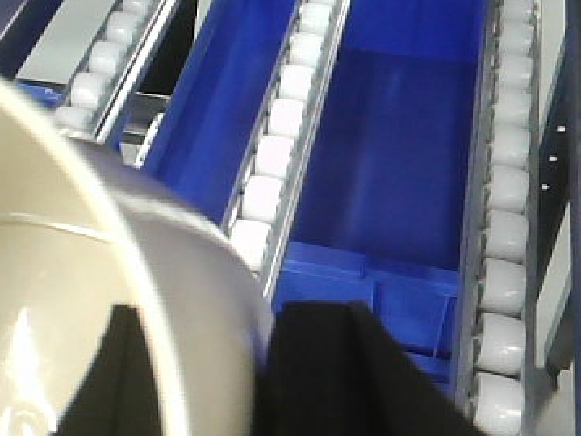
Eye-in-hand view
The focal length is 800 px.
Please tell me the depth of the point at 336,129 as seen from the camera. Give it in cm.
Around 101.4 centimetres.
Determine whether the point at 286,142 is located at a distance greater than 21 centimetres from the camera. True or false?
true
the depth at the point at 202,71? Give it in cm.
Estimated at 91.3 centimetres.
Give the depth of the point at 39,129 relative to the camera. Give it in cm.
I'd estimate 9.4 centimetres.
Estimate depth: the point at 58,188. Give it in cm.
14.2 centimetres from the camera.
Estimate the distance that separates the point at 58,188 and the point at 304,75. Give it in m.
Roughly 0.441 metres in a straight line.
